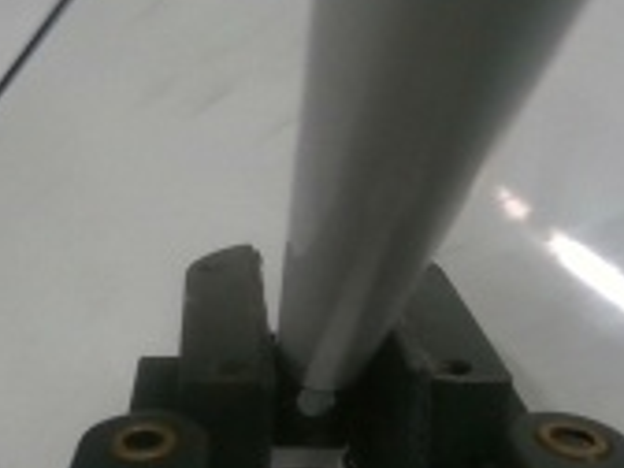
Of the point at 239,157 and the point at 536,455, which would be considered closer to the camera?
the point at 536,455

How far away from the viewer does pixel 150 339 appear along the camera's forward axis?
0.474 feet

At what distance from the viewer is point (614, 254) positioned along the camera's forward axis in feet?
0.363

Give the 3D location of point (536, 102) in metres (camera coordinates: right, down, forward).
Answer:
(0.033, -0.019, 0.123)

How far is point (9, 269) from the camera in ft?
0.561

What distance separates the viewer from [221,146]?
152 mm

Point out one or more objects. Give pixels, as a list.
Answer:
- grey marker [436,65]

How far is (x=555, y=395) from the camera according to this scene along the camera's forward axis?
0.108 meters

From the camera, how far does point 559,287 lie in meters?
0.112

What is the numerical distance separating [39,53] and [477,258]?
0.407 ft

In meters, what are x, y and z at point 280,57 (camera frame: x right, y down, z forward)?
(-0.006, -0.033, 0.152)

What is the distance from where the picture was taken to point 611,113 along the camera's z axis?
0.385 ft

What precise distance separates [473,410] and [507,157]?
0.057 meters

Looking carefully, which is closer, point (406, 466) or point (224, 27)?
point (406, 466)

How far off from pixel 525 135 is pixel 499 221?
14mm

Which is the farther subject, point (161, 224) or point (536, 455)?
point (161, 224)

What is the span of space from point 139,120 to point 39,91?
37mm

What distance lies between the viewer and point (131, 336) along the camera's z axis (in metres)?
0.147
